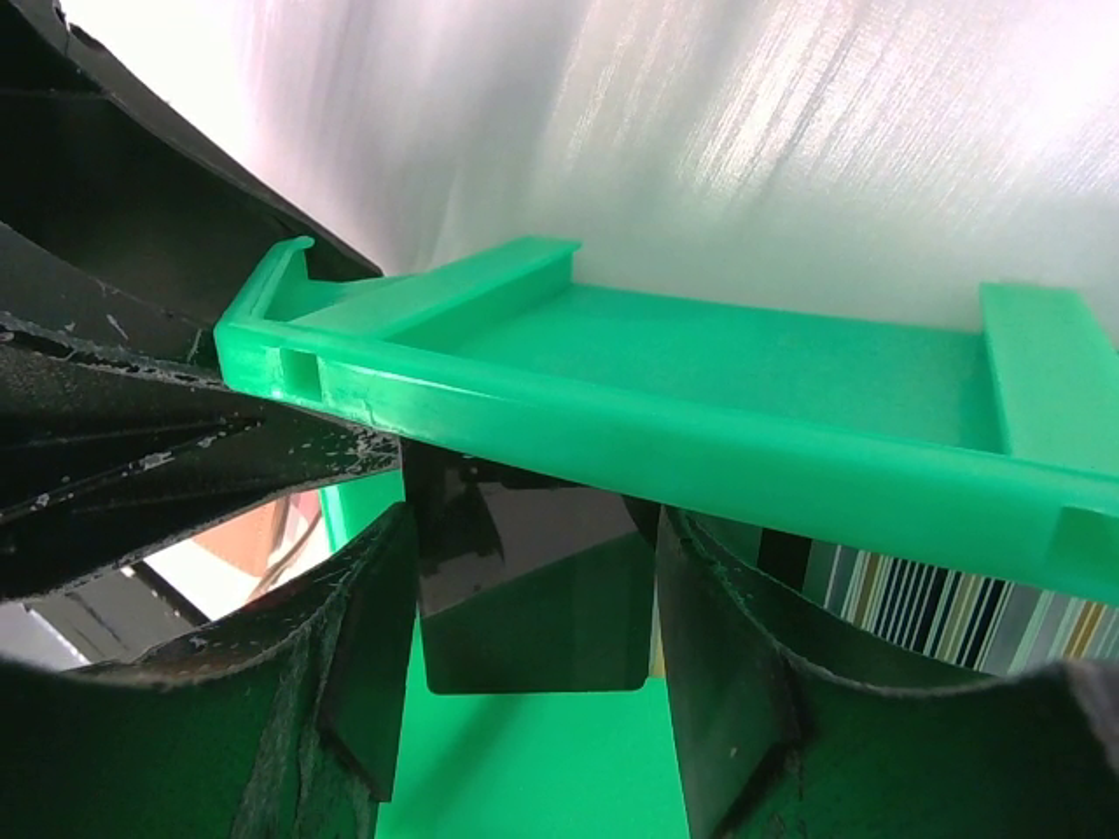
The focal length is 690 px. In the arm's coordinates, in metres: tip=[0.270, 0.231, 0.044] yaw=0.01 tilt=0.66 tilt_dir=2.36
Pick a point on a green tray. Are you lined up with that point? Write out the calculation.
Green tray: at (953, 450)
Spot straight below the gripper: (542, 518)
Error right in the picture ~ 0.069 m
Error up in the picture ~ 0.050 m
Picture right, in the arm's axes = (cos(yaw), sin(yaw)) = (cos(0.01), sin(0.01)) = (1.000, 0.010)
Picture up, in the arm's axes = (-sin(yaw), cos(yaw)) = (-0.010, 1.000)
Move = error right * picture right + error up * picture up = 0.069 * (1.000, 0.010) + 0.050 * (-0.010, 1.000) = (0.069, 0.051) m
Goal = tip + move = (0.270, 0.231) + (0.069, 0.051) = (0.339, 0.282) m
Distance to move = sqrt(0.069**2 + 0.051**2) = 0.086 m
Lined up (within 0.02 m)? 0.086 >= 0.02, so no
